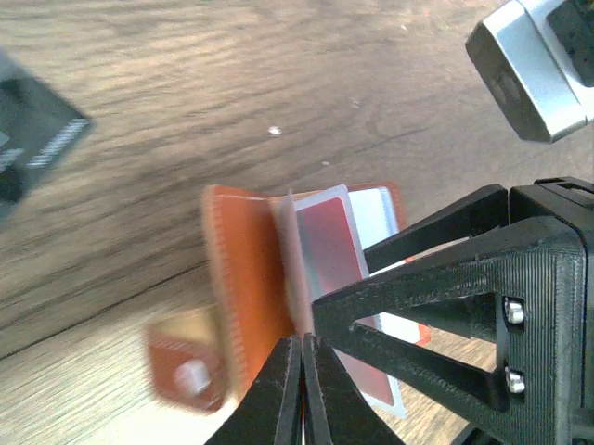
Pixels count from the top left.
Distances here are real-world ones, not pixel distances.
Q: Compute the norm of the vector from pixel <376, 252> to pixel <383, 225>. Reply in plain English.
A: About 6.9 centimeters.
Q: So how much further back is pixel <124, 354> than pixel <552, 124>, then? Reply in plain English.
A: 4.9 centimeters.
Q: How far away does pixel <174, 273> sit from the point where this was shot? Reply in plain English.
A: It's roughly 16.6 centimeters from the lens.
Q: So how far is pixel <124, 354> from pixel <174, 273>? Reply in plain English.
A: About 3.9 centimeters apart.
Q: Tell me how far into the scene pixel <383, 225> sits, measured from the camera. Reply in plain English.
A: Roughly 21.9 centimeters.
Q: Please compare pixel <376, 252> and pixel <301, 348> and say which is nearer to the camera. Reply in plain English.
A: Closer: pixel <301, 348>
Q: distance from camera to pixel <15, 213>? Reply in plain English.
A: 14.0 centimeters from the camera.
